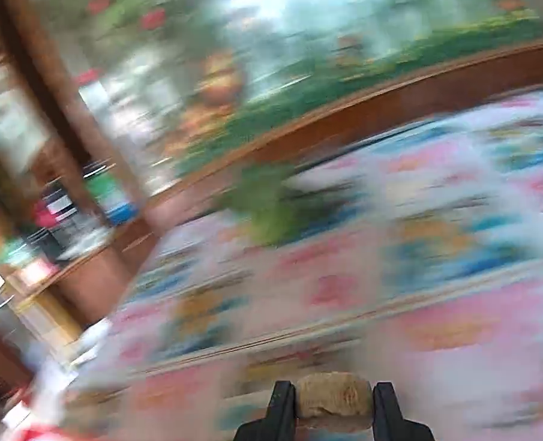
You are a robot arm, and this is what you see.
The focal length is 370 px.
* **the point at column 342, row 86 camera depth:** 1242 mm
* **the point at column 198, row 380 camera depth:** 322 mm
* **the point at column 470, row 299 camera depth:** 231 mm
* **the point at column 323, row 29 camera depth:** 1182 mm
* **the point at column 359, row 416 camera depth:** 99 mm
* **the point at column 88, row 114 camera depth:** 1413 mm
